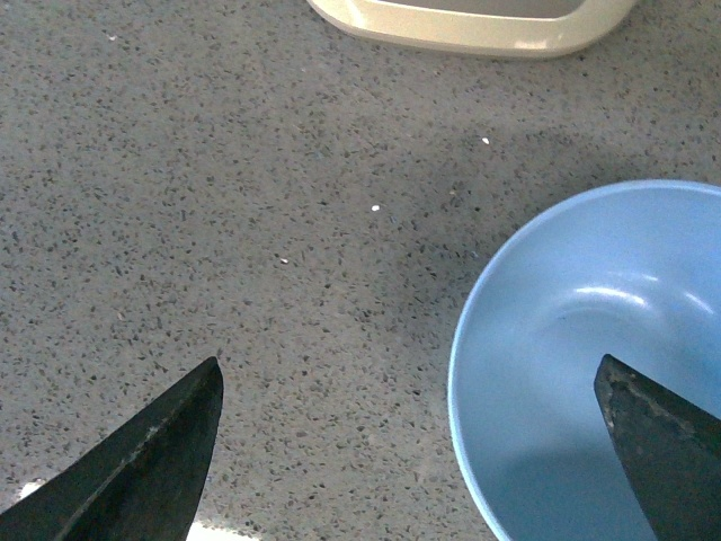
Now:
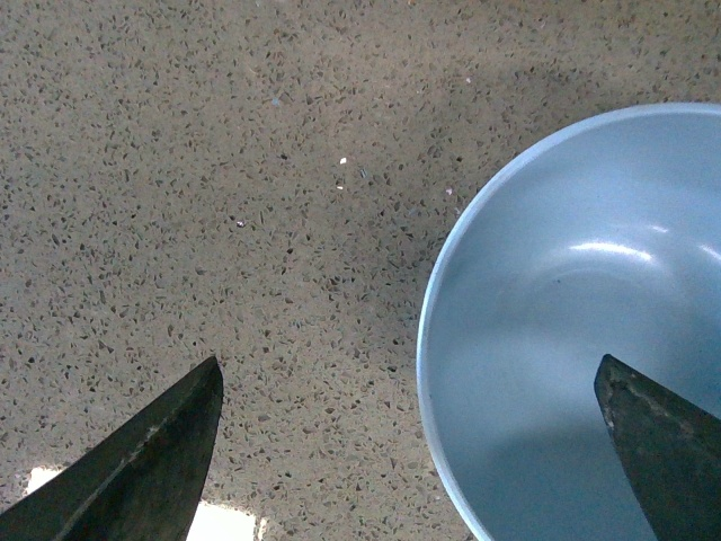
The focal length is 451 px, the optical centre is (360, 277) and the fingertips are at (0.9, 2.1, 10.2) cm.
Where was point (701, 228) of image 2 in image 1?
[684, 277]
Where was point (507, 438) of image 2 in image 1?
[520, 454]
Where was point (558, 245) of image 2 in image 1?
[563, 287]
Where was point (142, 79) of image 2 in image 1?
[199, 131]
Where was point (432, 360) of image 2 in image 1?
[461, 379]
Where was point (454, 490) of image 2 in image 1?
[477, 492]
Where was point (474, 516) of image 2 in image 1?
[494, 516]
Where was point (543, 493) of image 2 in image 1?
[551, 501]
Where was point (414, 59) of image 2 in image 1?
[438, 121]
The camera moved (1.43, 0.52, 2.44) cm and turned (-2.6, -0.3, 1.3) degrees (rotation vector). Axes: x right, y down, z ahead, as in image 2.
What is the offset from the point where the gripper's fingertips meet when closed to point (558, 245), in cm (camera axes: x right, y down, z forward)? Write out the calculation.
Match in image 1: (563, 287)
Lens distortion: small
Without the rotation = (563, 287) rotated by (2.6, 0.3, -1.3) degrees = (566, 262)
Shift in y = 262 − 245 = 17 px
Pixels from centre = 262 − 277 = -15 px
Depth = (focal length × move down − pixels from centre × move ahead) / shift = (451 × 0.52 − (-15) × 2.44) / 17 = (234.52 − (-36.6)) / 17 = 271.12 / 17 = 15.9 cm
Right of the camera = (x − centre x) × depth / focal length = (558 − 360) × 15.9 / 451 = 7.0 cm
Down from the camera = (y − centre y) × depth / focal length = (245 − 277) × 15.9 / 451 = -1.1 cm
Offset = (right, down, depth) − fingertips = (7.0, -1.1, 15.9) − (0.9, 2.1, 10.2) = (6.1, -3.2, 5.7) cm
Would the fingertips close on that exact spot? no
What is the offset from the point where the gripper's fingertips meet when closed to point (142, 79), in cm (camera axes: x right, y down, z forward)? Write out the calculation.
Match in image 1: (199, 131)
Lens distortion: small
Without the rotation = (199, 131) rotated by (2.6, 0.3, -1.3) degrees = (196, 112)
Shift in x = 196 − 142 = 54 px
Pixels from centre = 196 − 360 = -164 px
Depth = (focal length × move right − pixels from centre × move ahead) / shift = (451 × 1.43 − (-164) × 2.44) / 54 = (644.93 − (-400.16)) / 54 = 1045.09 / 54 = 19.4 cm
Right of the camera = (x − centre x) × depth / focal length = (142 − 360) × 19.4 / 451 = -9.4 cm
Down from the camera = (y − centre y) × depth / focal length = (79 − 277) × 19.4 / 451 = -8.5 cm
Offset = (right, down, depth) − fingertips = (-9.4, -8.5, 19.4) − (0.9, 2.1, 10.2) = (-10.3, -10.6, 9.2) cm
Would the fingertips close on that exact spot? no
